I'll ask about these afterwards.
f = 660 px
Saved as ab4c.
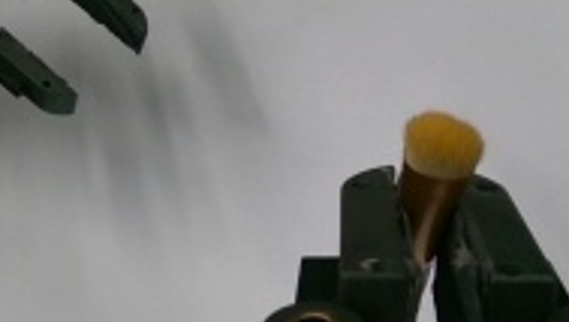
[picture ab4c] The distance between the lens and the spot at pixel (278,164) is 0.348 m.
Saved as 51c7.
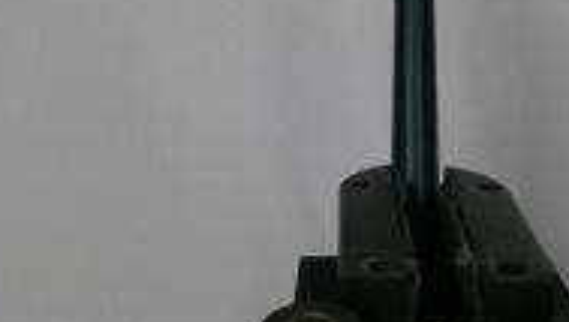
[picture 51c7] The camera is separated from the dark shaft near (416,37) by 0.096 m.
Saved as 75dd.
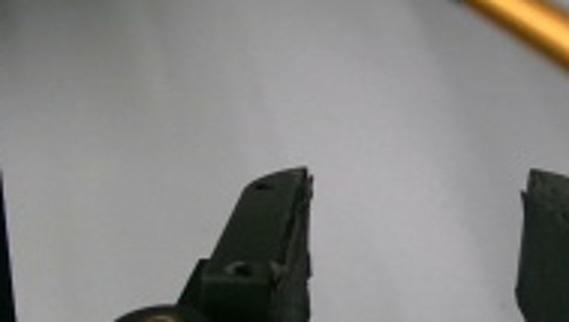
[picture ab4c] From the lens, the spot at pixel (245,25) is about 0.418 m away.
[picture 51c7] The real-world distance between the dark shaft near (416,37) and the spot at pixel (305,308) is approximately 0.045 m.
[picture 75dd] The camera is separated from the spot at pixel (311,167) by 0.222 m.
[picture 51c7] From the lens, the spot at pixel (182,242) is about 0.177 m away.
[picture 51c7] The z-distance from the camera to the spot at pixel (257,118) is 0.182 m.
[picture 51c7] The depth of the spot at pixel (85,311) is 0.177 m.
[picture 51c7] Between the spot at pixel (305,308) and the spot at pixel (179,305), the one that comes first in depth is the spot at pixel (305,308).
